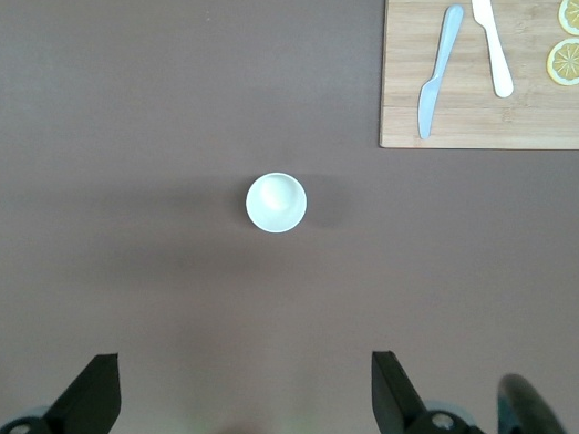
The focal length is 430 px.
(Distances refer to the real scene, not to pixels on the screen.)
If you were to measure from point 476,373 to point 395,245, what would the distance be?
0.244m

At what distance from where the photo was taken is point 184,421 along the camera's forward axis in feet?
2.286

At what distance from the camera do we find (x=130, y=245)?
24.97 inches

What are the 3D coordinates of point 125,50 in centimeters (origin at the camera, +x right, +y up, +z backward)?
(-22.7, 23.1, -57.6)

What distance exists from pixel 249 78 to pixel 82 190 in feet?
0.969

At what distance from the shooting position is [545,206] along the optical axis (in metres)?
0.618

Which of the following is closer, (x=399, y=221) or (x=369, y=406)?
(x=399, y=221)

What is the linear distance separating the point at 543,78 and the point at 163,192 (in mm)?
543

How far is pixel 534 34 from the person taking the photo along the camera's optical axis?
56.0 cm

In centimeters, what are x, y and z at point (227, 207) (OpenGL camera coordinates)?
(-9.1, 1.4, -62.2)

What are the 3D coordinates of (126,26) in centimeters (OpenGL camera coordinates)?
(-22.4, 26.2, -56.9)

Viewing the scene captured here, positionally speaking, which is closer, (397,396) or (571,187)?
(397,396)

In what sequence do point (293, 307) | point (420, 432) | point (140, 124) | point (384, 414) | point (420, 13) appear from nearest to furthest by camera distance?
point (420, 432) < point (384, 414) < point (420, 13) < point (140, 124) < point (293, 307)

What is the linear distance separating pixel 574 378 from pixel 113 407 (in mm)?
748

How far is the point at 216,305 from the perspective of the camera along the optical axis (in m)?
0.654

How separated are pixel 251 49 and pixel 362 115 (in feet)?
0.581

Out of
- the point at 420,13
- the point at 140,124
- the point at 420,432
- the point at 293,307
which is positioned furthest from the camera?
the point at 293,307

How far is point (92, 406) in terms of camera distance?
0.127m

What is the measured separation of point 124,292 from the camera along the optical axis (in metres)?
0.650

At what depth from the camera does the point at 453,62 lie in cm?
56.6

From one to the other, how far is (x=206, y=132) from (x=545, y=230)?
0.505 metres

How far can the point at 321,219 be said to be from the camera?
2.050 feet

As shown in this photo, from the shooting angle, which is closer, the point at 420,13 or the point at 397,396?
the point at 397,396
